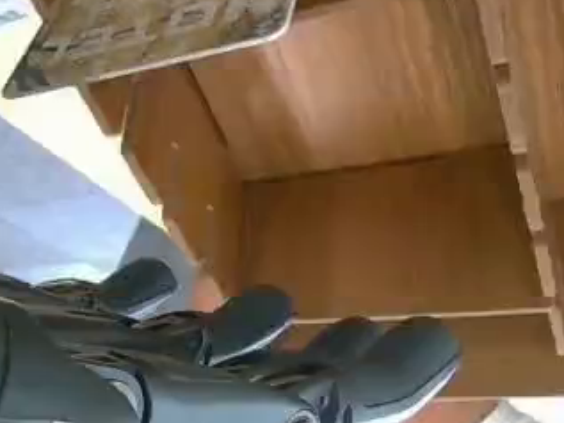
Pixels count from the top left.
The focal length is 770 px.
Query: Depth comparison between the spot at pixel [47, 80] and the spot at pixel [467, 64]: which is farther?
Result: The spot at pixel [467, 64].
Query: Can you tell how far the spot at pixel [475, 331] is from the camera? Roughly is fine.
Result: 0.25 m.
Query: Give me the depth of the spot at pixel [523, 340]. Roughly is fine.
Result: 0.25 m.
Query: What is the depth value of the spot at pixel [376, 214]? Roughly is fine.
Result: 0.25 m.
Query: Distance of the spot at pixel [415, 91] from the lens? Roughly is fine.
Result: 0.24 m.
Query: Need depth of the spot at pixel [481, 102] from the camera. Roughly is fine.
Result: 0.23 m.
